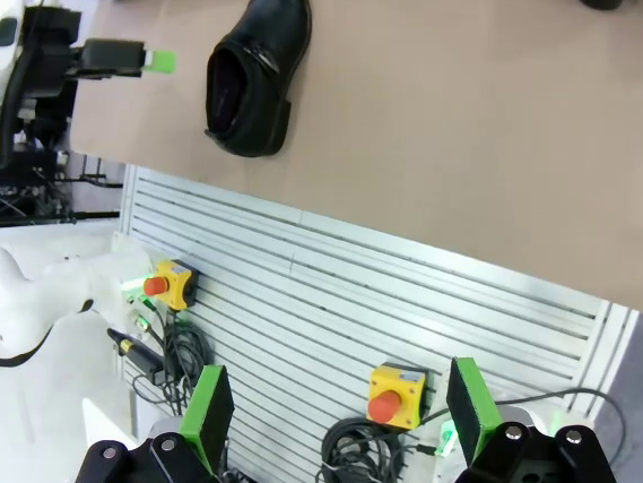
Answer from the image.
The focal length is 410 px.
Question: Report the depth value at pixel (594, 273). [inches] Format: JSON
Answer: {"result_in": 13.6}

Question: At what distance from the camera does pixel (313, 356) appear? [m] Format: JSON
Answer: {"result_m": 0.683}

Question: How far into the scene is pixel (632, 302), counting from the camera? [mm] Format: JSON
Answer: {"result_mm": 324}

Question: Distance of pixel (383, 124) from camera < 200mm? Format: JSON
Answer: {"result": false}

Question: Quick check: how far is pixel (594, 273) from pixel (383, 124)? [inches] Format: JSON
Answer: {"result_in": 10.9}

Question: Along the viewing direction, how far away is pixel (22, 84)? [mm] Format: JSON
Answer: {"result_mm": 276}

